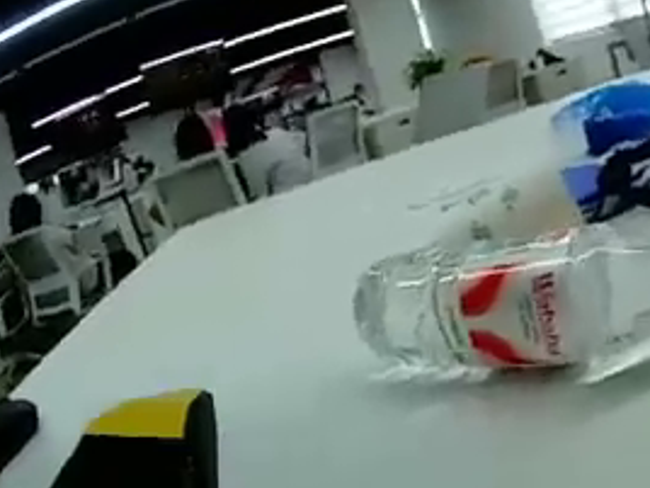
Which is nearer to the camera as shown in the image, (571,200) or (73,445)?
(571,200)

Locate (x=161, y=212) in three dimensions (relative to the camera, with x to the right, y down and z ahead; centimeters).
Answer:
(-86.6, -13.5, 259.1)

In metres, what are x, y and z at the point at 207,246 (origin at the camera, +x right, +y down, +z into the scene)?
(-0.206, 0.009, 0.877)

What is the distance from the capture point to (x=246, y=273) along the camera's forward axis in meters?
0.61

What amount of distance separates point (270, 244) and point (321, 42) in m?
5.02

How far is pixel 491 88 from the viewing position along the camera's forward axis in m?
3.09

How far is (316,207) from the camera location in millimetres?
894

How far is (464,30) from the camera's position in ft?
16.90

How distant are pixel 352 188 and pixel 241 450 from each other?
2.424ft

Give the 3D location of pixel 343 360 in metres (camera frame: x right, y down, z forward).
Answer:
(0.009, 0.072, 0.311)

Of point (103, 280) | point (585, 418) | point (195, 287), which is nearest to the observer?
point (585, 418)

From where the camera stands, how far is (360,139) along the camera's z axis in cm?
277.7

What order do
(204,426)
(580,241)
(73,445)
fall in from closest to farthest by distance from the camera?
(204,426)
(580,241)
(73,445)

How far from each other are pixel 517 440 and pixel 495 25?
18.145 feet

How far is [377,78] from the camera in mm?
5082

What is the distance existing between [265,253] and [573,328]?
1.688 feet

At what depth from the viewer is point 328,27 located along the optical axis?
17.470ft

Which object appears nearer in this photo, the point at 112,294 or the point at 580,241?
the point at 580,241

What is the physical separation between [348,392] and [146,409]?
0.18 meters

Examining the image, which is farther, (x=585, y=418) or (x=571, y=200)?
(x=571, y=200)

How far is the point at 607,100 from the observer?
48.2 cm

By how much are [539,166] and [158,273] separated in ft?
1.93

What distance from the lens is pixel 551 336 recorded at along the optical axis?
192 millimetres
